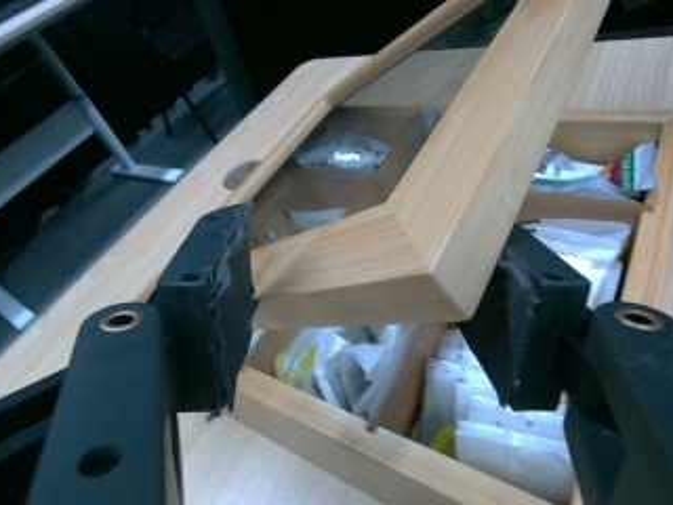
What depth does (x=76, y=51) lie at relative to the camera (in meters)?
1.94

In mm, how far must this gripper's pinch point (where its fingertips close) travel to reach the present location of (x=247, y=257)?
28

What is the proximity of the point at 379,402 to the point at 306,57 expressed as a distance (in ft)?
4.70

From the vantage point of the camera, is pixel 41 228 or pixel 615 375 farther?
pixel 41 228

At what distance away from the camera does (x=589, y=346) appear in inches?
2.96

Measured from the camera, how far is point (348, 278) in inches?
3.80

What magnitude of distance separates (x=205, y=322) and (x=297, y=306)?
0.04 meters

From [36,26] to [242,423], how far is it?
1528 millimetres

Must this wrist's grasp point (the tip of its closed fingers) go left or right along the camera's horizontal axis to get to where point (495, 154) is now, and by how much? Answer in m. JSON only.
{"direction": "right", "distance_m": 0.026}

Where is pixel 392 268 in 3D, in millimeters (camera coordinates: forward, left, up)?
(88, -11, -3)

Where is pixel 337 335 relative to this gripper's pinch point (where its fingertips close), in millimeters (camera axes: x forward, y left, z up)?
(107, 5, -38)

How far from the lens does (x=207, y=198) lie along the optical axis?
0.47 m

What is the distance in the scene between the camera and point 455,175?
0.10 meters

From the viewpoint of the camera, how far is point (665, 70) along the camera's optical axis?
15.49 inches

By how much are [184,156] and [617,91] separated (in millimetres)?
1874

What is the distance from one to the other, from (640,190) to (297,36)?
135.5 centimetres

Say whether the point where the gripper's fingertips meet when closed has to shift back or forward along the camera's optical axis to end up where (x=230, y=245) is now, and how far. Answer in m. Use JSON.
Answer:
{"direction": "back", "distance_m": 0.018}

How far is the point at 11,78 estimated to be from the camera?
171.4 cm

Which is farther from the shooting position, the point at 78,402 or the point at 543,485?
the point at 543,485

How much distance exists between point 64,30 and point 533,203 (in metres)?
2.26

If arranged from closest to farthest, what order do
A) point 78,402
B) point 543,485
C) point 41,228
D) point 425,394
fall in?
1. point 78,402
2. point 543,485
3. point 425,394
4. point 41,228

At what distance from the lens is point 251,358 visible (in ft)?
0.71

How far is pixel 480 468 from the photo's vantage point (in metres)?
0.16

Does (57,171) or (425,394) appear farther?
(57,171)

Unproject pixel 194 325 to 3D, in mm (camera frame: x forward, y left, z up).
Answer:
(80, 25, -13)

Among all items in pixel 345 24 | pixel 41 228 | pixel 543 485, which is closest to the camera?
pixel 543 485

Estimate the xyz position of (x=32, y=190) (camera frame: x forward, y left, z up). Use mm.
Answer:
(1944, 1334, 273)
